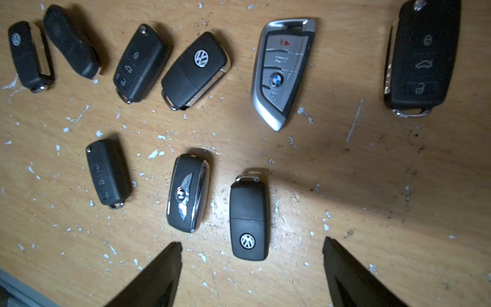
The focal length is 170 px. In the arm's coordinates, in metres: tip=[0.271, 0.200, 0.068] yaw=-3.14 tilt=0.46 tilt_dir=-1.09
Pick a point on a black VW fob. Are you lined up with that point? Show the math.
Black VW fob: at (248, 220)
Where the gripper would land: (261, 216)
Offset right in the image ~ -0.010 m
Offset up in the image ~ -0.004 m
Image right, in the arm's axes = (cos(yaw), sin(yaw)) = (cos(-3.14), sin(-3.14)) = (-1.000, -0.002)
Image up, in the arm's axes = (-sin(yaw), cos(yaw)) = (0.002, -1.000)
Move = offset right * image right + offset up * image up = -0.010 * (-1.000, -0.002) + (-0.004) * (0.002, -1.000) = (0.010, 0.004) m
Target = tip + move = (0.271, 0.200) + (0.010, 0.004) = (0.281, 0.204) m
Length of the move = sqrt(0.010**2 + 0.004**2) = 0.011 m
Lined up (within 0.02 m)? 0.011 < 0.02, so yes
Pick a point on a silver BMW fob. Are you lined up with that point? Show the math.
Silver BMW fob: at (281, 72)
Where the gripper would land: (261, 216)
Offset right in the image ~ 0.014 m
Offset up in the image ~ 0.105 m
Image right, in the arm's axes = (cos(yaw), sin(yaw)) = (cos(-3.14), sin(-3.14)) = (-1.000, -0.002)
Image up, in the arm's axes = (-sin(yaw), cos(yaw)) = (0.002, -1.000)
Move = offset right * image right + offset up * image up = 0.014 * (-1.000, -0.002) + 0.105 * (0.002, -1.000) = (-0.014, -0.105) m
Target = tip + move = (0.271, 0.200) + (-0.014, -0.105) = (0.257, 0.095) m
Length of the move = sqrt((-0.014)**2 + (-0.105)**2) = 0.106 m
Lined up (within 0.02 m)? 0.106 >= 0.02, so no
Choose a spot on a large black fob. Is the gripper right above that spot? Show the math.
Large black fob: at (422, 55)
Where the gripper would land: (261, 216)
Offset right in the image ~ 0.101 m
Offset up in the image ~ 0.108 m
Image right, in the arm's axes = (cos(yaw), sin(yaw)) = (cos(-3.14), sin(-3.14)) = (-1.000, -0.002)
Image up, in the arm's axes = (-sin(yaw), cos(yaw)) = (0.002, -1.000)
Move = offset right * image right + offset up * image up = 0.101 * (-1.000, -0.002) + 0.108 * (0.002, -1.000) = (-0.101, -0.108) m
Target = tip + move = (0.271, 0.200) + (-0.101, -0.108) = (0.170, 0.092) m
Length of the move = sqrt((-0.101)**2 + (-0.108)**2) = 0.148 m
Lined up (within 0.02 m)? 0.148 >= 0.02, so no
